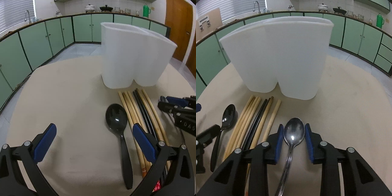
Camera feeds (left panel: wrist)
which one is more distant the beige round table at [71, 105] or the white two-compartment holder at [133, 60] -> The beige round table
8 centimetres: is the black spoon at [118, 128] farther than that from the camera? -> Yes
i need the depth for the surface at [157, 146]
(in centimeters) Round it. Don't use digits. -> Six centimetres
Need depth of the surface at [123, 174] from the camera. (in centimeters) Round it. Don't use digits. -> Nine centimetres
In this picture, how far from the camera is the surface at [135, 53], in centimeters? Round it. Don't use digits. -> Twelve centimetres
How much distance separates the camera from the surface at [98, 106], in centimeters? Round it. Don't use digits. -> Sixteen centimetres
